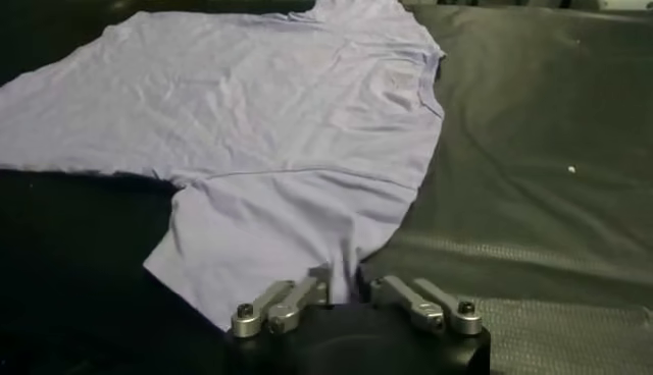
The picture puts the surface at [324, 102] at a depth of 36.7 centimetres.
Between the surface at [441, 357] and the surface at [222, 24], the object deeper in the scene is the surface at [222, 24].
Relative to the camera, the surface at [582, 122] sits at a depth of 33.5 centimetres.
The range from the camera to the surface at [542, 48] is 44.4 centimetres.
